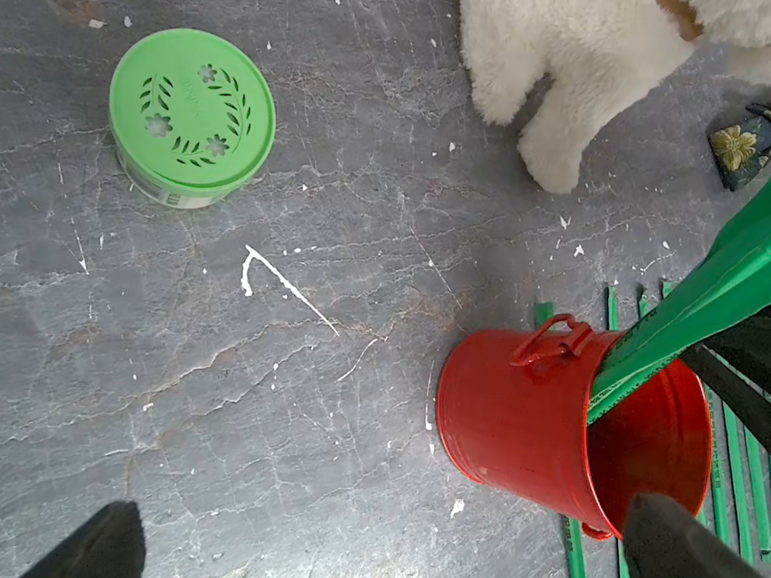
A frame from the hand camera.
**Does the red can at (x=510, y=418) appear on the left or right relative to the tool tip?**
right

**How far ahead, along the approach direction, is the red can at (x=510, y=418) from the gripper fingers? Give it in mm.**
128

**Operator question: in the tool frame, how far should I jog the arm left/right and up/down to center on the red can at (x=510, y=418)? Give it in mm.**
62 right and 98 down

